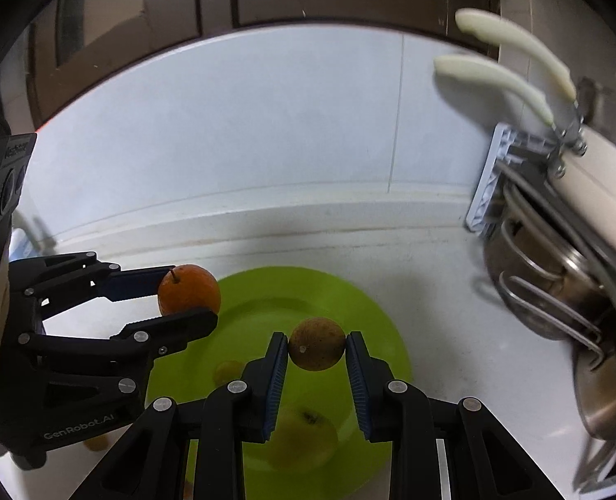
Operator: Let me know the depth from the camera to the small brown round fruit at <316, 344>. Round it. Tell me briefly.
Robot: Close to 11 centimeters.
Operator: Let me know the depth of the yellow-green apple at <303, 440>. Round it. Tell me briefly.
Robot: Close to 11 centimeters.
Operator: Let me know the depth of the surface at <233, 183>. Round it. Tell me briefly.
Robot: Close to 28 centimeters.
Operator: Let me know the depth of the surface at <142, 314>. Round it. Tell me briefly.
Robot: Close to 24 centimeters.
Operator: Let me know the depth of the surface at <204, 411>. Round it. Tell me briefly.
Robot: Close to 6 centimeters.
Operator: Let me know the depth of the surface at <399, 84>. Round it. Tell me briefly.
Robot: Close to 21 centimeters.
